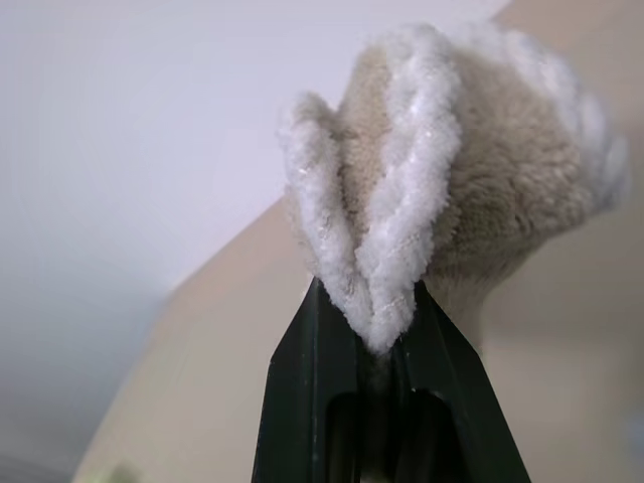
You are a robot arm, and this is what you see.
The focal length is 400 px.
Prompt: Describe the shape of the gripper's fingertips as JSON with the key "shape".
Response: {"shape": "tapered"}

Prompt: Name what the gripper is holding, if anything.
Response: a beige fuzzy cloth with white edging

Prompt: Find the distance between the spot at column 403, row 352 and the towel near column 401, row 191.
Response: Roughly 2.5 centimetres.

Prompt: distance camera the spot at column 570, row 161
Response: Maybe 7.7 centimetres.

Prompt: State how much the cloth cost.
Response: I can't tell the cloth's price from the photo.

